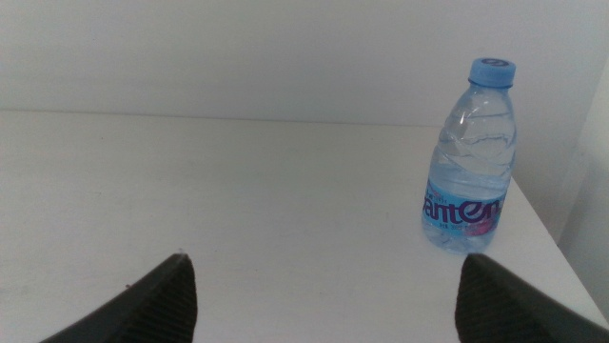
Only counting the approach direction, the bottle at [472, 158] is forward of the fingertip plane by 23 centimeters.
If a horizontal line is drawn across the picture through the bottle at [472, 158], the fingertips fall below it.
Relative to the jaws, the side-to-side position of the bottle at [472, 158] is 13 centimeters right.
